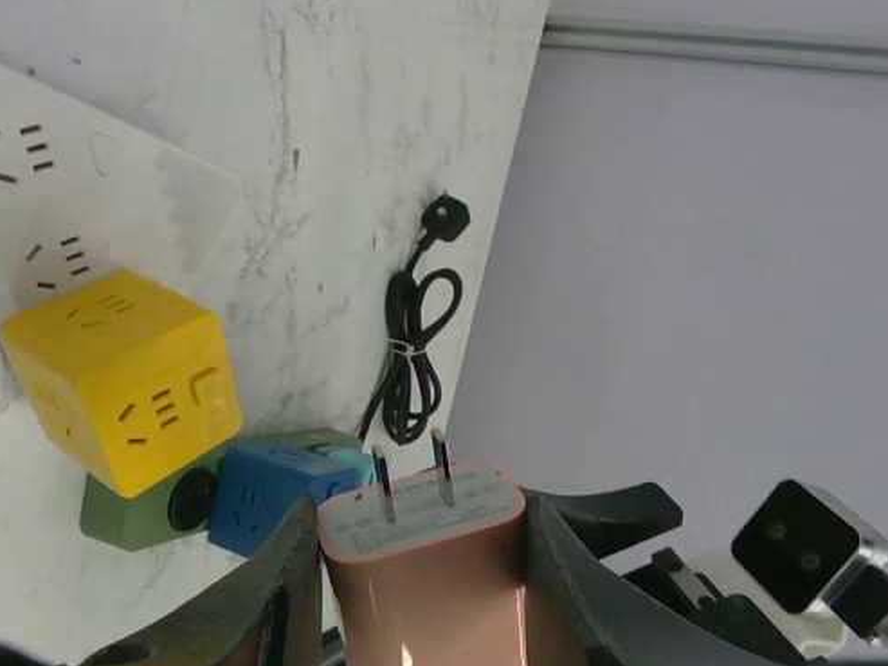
1. which way should the white socket strip move sideways to be horizontally centered in the image? one word please. Format: JSON
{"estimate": "right"}
2. Is a gripper opening of 10 cm wide enough to fit around the yellow block at (121, 362)? Format: JSON
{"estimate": true}
3. Vertical direction only, in the image: which way is the white socket strip from the yellow block at (121, 362), up or down? Format: JSON
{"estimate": "up"}
